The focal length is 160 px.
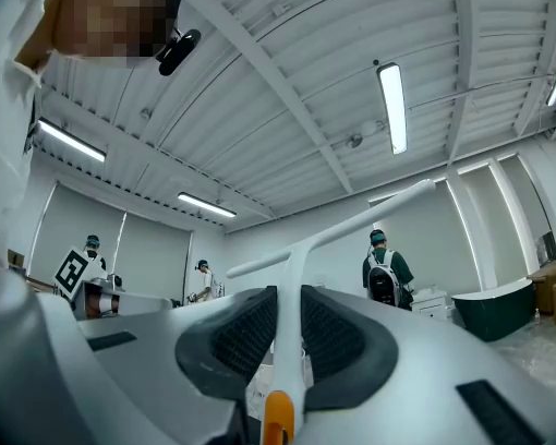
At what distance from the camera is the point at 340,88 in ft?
4.199

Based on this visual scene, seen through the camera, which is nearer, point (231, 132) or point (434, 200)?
point (231, 132)

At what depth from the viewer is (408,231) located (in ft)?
7.582

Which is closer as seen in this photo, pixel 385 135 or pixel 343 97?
pixel 343 97

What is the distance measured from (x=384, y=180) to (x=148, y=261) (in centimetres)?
519.1

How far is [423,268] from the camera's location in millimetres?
2033

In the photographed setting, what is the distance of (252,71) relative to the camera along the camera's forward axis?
1142 millimetres

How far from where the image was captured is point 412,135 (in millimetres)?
1710

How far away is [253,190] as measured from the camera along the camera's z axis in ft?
10.274

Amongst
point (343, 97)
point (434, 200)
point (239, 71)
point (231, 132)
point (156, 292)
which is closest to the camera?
point (239, 71)

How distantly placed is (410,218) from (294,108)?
2565mm

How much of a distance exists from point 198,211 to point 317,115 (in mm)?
3165

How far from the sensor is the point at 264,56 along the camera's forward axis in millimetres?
932

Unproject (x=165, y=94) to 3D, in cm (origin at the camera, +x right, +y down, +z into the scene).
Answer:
(-120.2, -128.0, 122.8)

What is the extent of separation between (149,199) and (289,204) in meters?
3.254

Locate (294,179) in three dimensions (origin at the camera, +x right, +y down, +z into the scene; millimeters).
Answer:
(294, -755, 2799)

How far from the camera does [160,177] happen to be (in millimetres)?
2562

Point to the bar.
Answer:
(358, 224)
